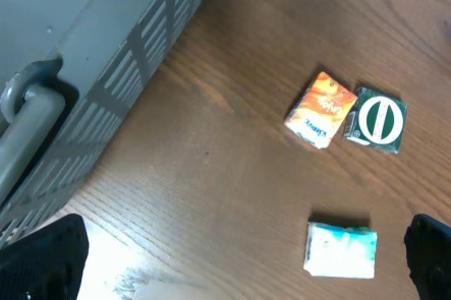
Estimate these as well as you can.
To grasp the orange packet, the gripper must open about 0.05m.
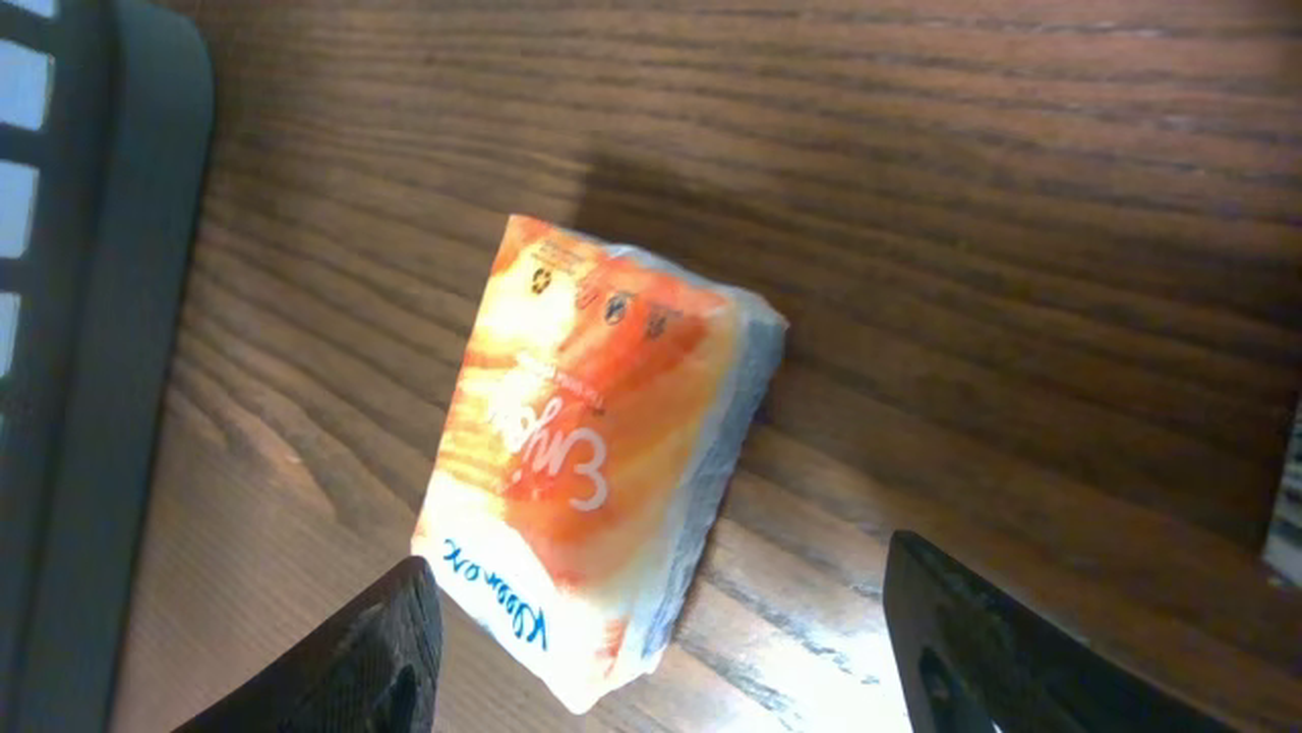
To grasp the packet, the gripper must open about 0.05m.
